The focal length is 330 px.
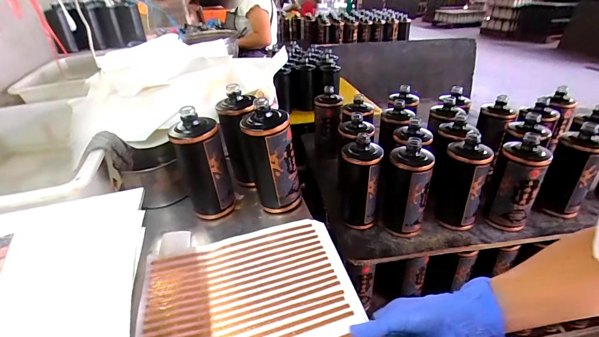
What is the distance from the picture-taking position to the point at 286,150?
54.0cm

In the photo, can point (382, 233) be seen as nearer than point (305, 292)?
No

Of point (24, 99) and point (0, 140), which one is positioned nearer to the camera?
point (0, 140)

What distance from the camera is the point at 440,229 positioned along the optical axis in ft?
2.19

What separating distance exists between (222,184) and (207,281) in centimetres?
16.8

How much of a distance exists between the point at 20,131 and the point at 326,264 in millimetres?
853

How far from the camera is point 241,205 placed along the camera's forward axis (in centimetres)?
62.4

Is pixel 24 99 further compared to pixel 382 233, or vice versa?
pixel 24 99

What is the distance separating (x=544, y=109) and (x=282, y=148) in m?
0.65

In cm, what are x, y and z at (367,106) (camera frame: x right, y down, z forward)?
(17.1, -15.7, 83.2)

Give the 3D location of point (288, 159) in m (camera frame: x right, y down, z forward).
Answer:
(-0.018, -0.015, 0.545)

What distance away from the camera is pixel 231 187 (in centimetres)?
59.9

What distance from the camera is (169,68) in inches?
35.77

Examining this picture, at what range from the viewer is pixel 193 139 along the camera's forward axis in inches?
20.12

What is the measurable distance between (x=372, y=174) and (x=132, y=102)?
56.5 cm

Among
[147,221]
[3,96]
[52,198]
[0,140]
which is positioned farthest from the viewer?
[3,96]

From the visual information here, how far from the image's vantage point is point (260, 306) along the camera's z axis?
43.0 cm

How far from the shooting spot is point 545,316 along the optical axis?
0.34 meters

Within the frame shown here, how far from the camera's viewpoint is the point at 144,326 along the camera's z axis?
0.42m

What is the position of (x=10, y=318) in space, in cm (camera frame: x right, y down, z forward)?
(-26.1, 13.5, 29.8)

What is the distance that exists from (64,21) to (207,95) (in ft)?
3.83

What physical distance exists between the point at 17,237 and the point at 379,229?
22.41 inches

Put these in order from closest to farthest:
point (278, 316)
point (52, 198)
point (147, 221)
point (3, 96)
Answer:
point (278, 316)
point (52, 198)
point (147, 221)
point (3, 96)
